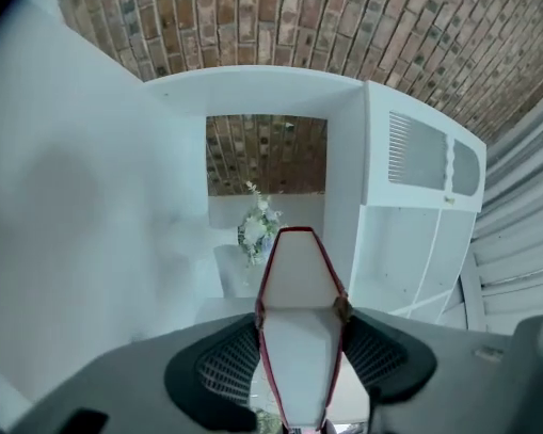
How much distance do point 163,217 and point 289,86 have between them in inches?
18.27

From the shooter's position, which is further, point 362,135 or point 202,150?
point 202,150

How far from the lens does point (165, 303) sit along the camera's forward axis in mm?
361

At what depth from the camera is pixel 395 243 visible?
565 mm

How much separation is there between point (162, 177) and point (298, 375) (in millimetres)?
499

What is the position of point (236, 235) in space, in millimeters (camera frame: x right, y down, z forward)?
(-99, 50, 451)

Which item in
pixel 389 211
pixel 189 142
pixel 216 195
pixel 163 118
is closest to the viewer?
pixel 163 118

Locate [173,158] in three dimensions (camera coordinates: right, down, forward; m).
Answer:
(-0.296, -0.179, 0.451)

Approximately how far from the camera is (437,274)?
20.80 inches

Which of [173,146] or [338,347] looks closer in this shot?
[338,347]

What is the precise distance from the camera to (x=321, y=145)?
2.506 feet

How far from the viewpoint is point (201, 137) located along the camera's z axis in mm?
531

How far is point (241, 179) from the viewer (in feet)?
3.279

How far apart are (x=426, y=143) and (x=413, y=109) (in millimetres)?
102

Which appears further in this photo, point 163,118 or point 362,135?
point 163,118

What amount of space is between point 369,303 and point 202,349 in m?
0.658

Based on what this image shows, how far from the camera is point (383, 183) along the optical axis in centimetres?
32.2

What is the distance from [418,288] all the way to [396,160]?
481mm

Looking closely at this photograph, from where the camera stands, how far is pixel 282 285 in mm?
89

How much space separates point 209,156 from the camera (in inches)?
32.42

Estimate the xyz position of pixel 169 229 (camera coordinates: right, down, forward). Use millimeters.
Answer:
(-288, 31, 425)

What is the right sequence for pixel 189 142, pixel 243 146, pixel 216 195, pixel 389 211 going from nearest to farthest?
pixel 189 142
pixel 389 211
pixel 243 146
pixel 216 195

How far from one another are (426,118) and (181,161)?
74.1cm
